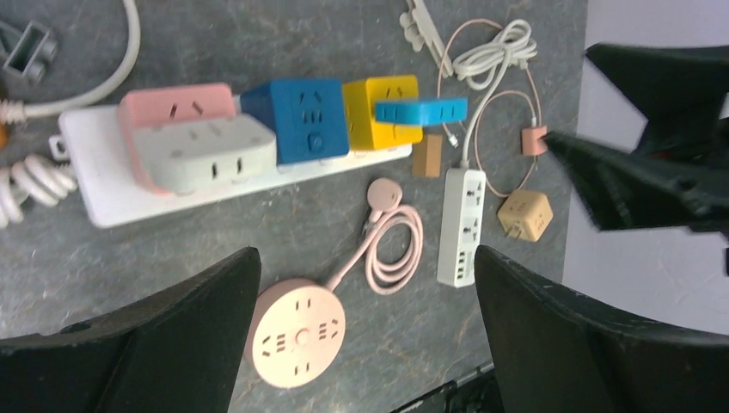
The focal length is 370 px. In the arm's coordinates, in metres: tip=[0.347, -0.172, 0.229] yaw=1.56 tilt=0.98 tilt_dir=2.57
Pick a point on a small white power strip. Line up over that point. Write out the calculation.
Small white power strip: at (119, 202)
Spot straight below the gripper: (211, 209)
Offset right in the picture ≈ -0.068 m
Offset up in the picture ≈ 0.012 m
Picture right, in the arm's axes = (cos(yaw), sin(yaw)) = (cos(1.56), sin(1.56)) = (0.011, 1.000)
Picture up, in the arm's axes = (-sin(yaw), cos(yaw)) = (-1.000, 0.011)
Move = offset right · picture right + offset up · picture up = -0.068 · (0.011, 1.000) + 0.012 · (-1.000, 0.011) = (-0.013, -0.068) m
New position = tip + move = (0.347, -0.172) + (-0.013, -0.068) = (0.334, -0.240) m
Length of the move = √((-0.013)² + (-0.068)²) = 0.069 m
Lined up already (within 0.02 m)? 0.069 ≥ 0.02, so no
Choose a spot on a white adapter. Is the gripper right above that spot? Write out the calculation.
White adapter: at (459, 227)
Spot straight below the gripper: (211, 209)
Offset right in the picture ≈ 0.302 m
Offset up in the picture ≈ -0.045 m
Picture right, in the arm's axes = (cos(yaw), sin(yaw)) = (cos(1.56), sin(1.56)) = (0.011, 1.000)
Picture up, in the arm's axes = (-sin(yaw), cos(yaw)) = (-1.000, 0.011)
Move = offset right · picture right + offset up · picture up = 0.302 · (0.011, 1.000) + (-0.045) · (-1.000, 0.011) = (0.048, 0.302) m
New position = tip + move = (0.347, -0.172) + (0.048, 0.302) = (0.395, 0.130) m
Length of the move = √(0.048² + 0.302²) = 0.306 m
Lined up (within 0.02 m)? 0.306 ≥ 0.02, so no
